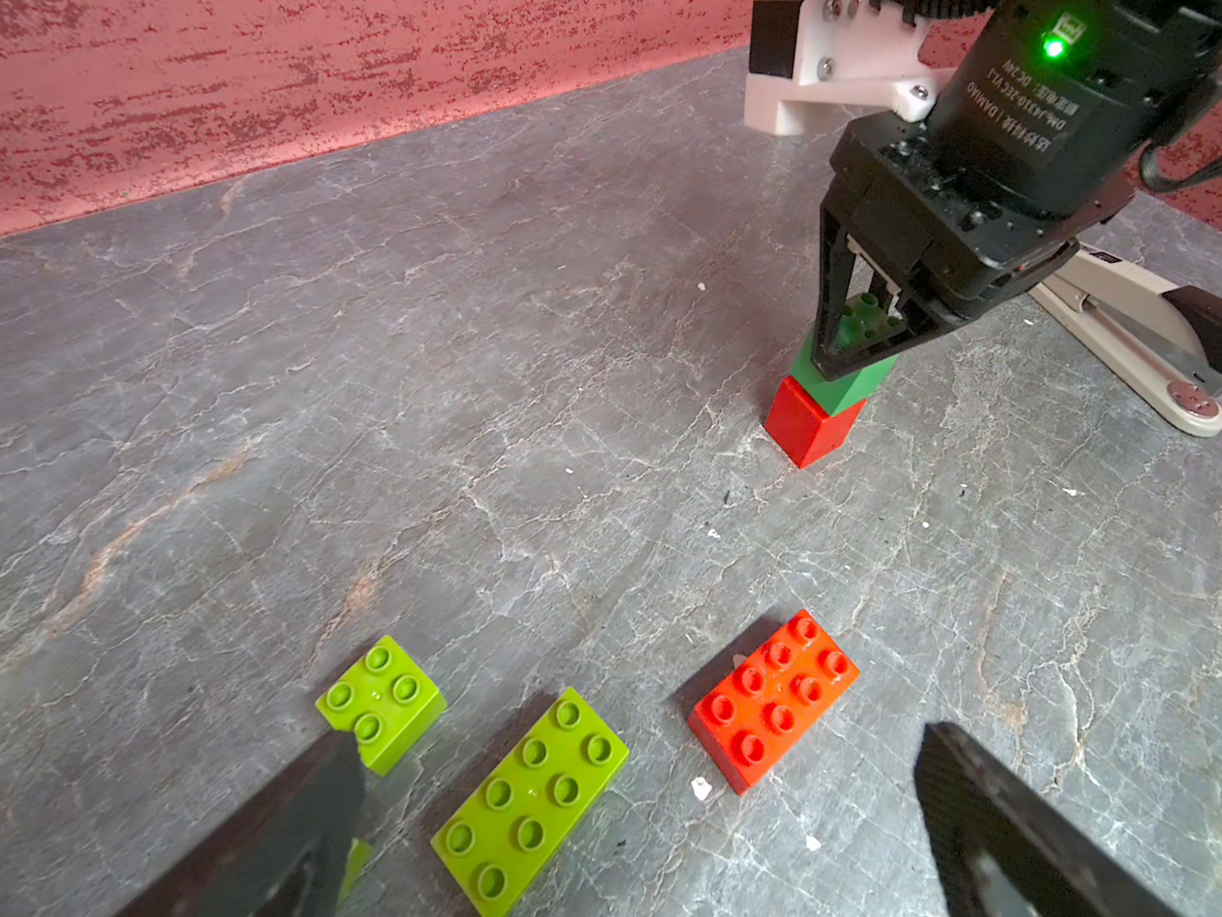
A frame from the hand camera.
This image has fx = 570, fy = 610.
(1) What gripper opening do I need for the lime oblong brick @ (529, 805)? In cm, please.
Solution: Approximately 3.2 cm.
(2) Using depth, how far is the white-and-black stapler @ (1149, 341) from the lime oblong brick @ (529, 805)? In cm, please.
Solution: 46.1 cm or so.
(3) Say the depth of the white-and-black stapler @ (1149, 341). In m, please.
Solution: Maybe 0.384 m.
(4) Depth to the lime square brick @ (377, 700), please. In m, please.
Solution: Around 0.208 m.
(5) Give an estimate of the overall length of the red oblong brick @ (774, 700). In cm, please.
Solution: Best guess, 6.6 cm.
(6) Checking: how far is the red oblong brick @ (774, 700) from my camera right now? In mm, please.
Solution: It's roughly 221 mm from the lens.
